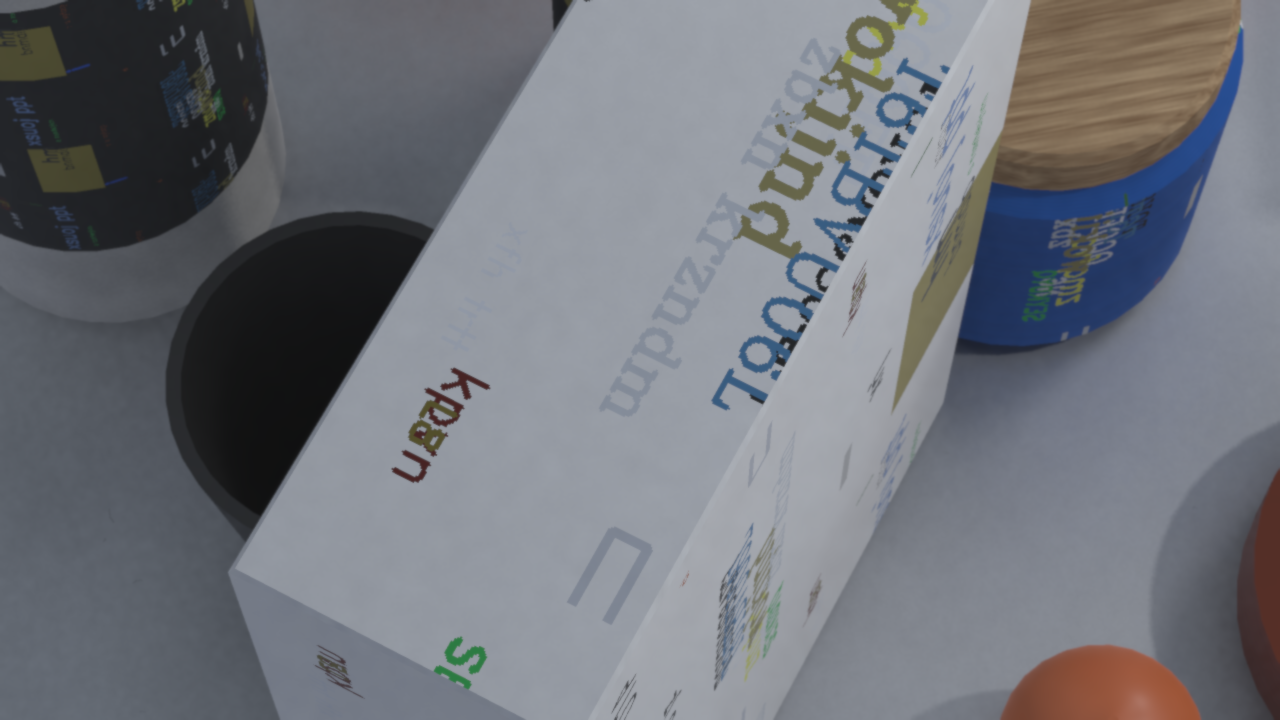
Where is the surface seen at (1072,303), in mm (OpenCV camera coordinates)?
(92, -12, 759)

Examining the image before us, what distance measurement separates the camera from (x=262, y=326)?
2.357ft

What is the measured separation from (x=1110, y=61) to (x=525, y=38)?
0.528ft

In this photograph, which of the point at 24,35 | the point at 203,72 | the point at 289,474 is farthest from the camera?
the point at 203,72

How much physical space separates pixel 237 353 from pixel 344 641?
0.648ft

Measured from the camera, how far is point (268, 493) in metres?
0.757

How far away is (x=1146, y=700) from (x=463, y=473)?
0.229 meters

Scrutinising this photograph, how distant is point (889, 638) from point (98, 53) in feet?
0.702

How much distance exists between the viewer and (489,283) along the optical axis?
0.542 meters

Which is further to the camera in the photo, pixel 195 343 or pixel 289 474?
pixel 195 343

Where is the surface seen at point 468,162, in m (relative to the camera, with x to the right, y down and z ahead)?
(-0.039, -0.044, 0.802)

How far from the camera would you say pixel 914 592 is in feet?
2.509

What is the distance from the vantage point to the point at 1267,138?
2.637 feet

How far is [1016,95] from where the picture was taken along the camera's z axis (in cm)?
70.3

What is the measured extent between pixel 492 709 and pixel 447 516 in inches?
1.19

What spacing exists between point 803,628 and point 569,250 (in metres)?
0.201

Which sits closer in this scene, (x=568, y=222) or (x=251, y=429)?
(x=568, y=222)

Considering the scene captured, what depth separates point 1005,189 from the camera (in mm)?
714

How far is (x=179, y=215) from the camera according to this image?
74.9 cm

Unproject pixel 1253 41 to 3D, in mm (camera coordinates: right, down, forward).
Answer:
(140, -73, 813)

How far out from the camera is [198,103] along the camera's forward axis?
0.715 metres

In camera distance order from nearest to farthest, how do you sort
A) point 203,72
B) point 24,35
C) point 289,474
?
1. point 289,474
2. point 24,35
3. point 203,72

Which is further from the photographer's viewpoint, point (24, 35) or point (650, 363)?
point (24, 35)
